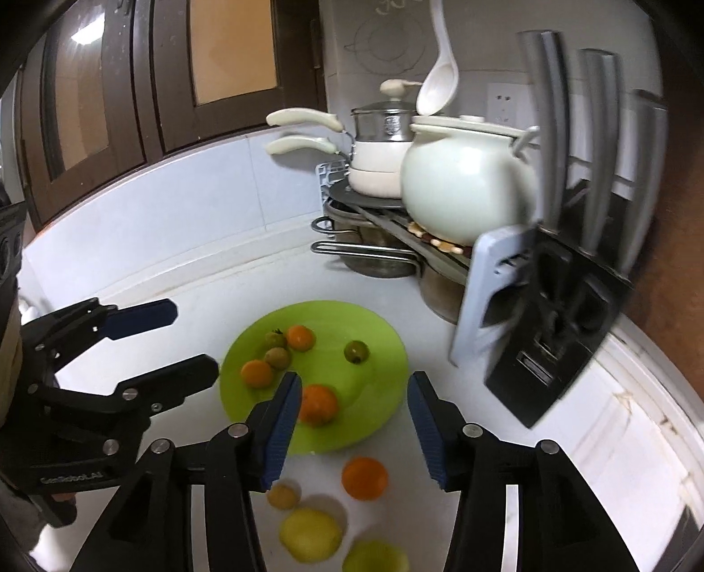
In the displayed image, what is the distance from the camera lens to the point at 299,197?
0.537 m

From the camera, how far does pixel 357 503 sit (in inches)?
7.31

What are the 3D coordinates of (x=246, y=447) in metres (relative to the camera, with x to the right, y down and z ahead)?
(-0.032, 0.048, 0.068)

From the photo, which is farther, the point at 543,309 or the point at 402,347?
the point at 402,347

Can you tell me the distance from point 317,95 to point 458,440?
0.631 metres

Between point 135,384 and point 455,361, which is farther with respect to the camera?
point 455,361

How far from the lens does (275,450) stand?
0.241ft

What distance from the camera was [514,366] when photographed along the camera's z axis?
0.758ft

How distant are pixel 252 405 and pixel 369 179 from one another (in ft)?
1.105

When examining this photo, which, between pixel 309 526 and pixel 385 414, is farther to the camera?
pixel 385 414

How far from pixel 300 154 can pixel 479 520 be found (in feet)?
1.835

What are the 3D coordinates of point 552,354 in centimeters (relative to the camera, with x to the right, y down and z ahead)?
(17.8, 5.8, 19.0)

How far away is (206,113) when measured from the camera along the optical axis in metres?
0.413

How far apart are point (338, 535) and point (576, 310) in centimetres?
23.8

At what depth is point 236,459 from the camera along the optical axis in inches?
2.35

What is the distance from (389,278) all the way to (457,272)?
0.219 metres

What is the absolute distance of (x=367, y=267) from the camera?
0.455m

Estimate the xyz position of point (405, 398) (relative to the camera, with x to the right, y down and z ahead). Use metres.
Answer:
(0.058, 0.120, 0.275)

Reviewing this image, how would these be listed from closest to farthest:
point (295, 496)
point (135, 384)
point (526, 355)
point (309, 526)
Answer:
point (135, 384) < point (309, 526) < point (295, 496) < point (526, 355)

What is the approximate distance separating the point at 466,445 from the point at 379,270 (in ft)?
1.286

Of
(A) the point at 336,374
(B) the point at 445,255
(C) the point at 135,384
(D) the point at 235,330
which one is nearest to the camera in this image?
(C) the point at 135,384

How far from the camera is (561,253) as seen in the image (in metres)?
0.139

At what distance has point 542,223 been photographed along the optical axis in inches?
6.19
